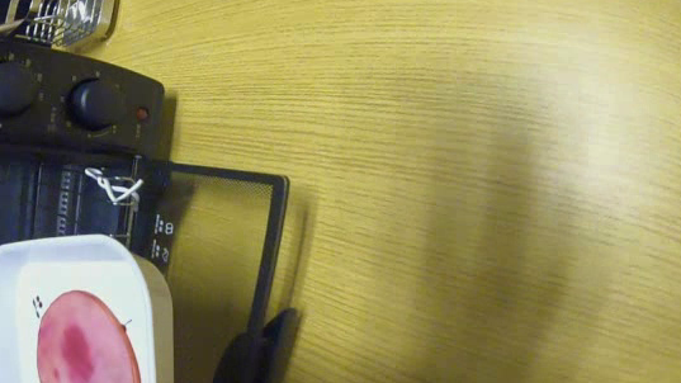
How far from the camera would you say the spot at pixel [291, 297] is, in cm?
26.8 cm
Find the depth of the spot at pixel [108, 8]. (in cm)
36.8 cm
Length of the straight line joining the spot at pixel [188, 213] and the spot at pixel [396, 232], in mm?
166 mm
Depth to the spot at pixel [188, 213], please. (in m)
0.308 m
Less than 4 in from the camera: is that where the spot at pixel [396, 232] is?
nope
